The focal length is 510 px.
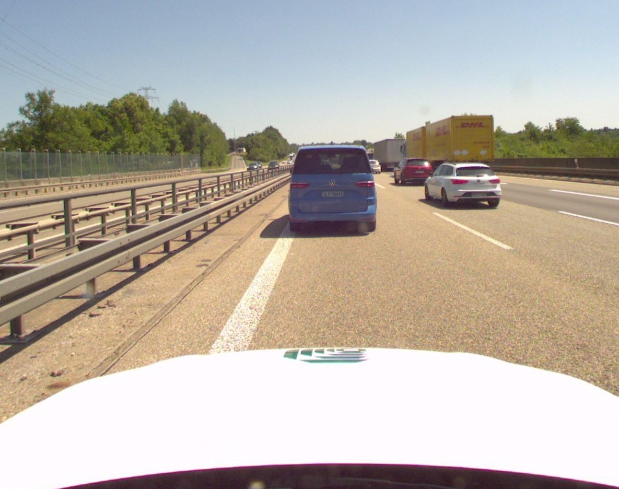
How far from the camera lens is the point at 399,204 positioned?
1709 cm

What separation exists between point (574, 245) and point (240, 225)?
6765 mm

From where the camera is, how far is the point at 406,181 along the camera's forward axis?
94.4 feet

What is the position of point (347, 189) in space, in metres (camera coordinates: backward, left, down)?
(-10.39, -0.79, -1.13)

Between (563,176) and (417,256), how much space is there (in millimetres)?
28830

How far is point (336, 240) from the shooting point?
984 centimetres

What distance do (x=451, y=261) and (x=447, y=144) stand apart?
80.2 ft

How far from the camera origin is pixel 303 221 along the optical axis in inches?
413

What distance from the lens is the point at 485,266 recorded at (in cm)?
724

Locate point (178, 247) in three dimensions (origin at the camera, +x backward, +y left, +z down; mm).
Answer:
(-8742, 2208, 22)

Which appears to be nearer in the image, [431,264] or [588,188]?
[431,264]

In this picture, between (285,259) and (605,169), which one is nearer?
(285,259)

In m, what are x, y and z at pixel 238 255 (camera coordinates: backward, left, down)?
(-8.44, 1.15, 0.15)

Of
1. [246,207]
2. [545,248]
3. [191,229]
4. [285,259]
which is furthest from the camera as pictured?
[246,207]

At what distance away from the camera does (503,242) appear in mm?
9219

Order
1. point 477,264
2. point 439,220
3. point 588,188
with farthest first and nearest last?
point 588,188 → point 439,220 → point 477,264

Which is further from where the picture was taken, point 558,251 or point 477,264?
point 558,251

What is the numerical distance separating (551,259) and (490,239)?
2.07m

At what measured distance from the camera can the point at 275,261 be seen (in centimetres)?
789

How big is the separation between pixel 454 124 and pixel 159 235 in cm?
2570

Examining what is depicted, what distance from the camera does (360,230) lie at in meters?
11.1

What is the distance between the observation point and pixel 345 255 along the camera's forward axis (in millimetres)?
8176

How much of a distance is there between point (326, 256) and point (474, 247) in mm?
2588
